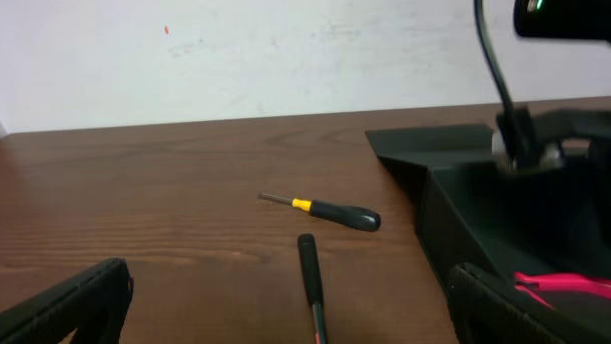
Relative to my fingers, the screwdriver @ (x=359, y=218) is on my right.
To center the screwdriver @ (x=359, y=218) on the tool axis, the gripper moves 71 mm to the right and 131 mm down.
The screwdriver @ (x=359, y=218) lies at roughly 344 mm from the camera.
